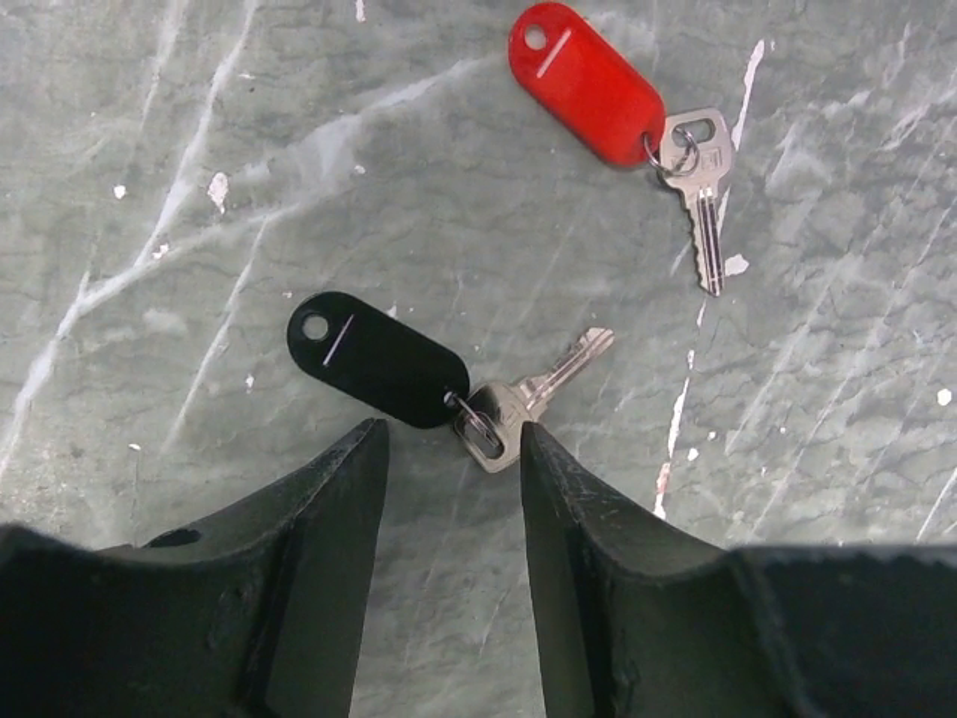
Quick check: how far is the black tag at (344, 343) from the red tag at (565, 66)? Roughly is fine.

3 in.

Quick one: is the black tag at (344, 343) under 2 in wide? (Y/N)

Y.

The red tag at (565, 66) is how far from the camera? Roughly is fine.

6 in.

